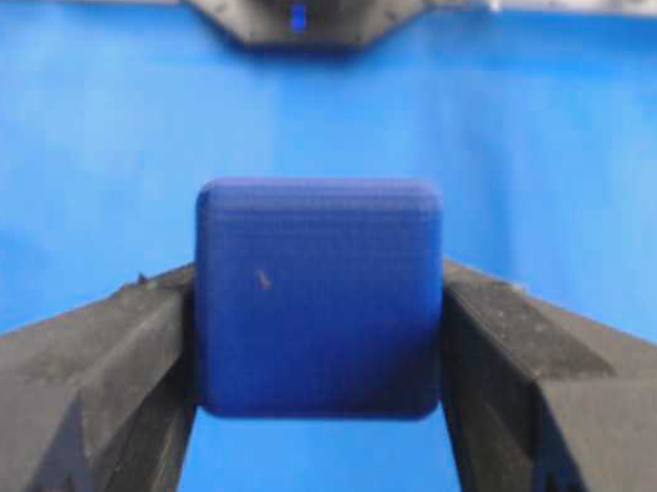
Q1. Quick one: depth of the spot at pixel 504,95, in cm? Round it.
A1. 59 cm.

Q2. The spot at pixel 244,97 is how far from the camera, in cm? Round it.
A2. 57 cm.

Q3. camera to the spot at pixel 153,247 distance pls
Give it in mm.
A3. 486 mm.

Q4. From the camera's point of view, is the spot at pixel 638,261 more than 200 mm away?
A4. Yes.

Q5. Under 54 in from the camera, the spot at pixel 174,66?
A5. Yes.

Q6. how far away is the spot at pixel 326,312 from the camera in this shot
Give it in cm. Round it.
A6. 14 cm.

